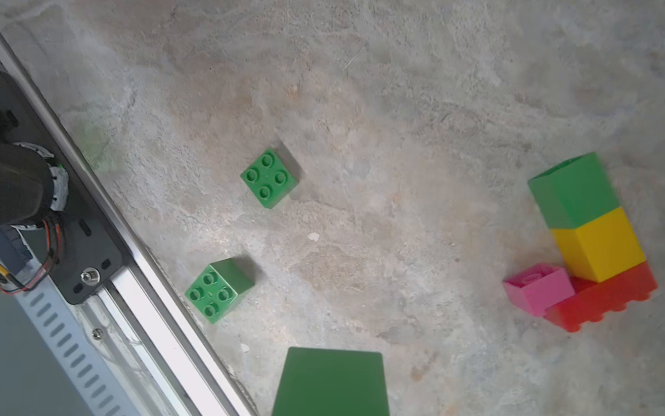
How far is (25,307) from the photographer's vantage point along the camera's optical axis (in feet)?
1.001

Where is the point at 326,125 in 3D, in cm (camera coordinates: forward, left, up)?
(28.8, 0.6, 6.2)

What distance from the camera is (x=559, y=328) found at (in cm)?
26.4

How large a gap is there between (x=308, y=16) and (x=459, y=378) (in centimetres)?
30.8

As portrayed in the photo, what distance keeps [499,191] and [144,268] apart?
31.3 centimetres

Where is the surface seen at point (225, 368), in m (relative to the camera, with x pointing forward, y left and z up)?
(0.291, 0.098, -0.138)

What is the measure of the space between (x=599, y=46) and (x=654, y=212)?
0.125 meters

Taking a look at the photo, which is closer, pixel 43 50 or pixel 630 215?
pixel 630 215

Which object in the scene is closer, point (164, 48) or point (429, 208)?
point (429, 208)

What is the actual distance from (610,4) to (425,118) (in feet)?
0.496

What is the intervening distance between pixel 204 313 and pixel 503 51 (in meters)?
0.300

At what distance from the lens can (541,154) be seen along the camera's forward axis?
10.62 inches

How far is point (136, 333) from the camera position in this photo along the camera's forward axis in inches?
11.78

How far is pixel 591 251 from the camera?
23.4 cm

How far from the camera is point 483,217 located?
27.2 cm

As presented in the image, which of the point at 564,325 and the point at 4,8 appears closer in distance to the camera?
the point at 564,325

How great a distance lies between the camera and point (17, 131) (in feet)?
1.001

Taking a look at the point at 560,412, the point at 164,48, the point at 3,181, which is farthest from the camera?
the point at 164,48

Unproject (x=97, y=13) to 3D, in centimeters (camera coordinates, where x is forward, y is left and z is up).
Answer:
(31.2, 21.2, 16.2)

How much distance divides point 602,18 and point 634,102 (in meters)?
0.064

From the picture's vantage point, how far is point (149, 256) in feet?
0.989

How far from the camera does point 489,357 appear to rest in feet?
0.878

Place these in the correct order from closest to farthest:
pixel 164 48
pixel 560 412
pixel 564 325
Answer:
pixel 564 325 → pixel 560 412 → pixel 164 48
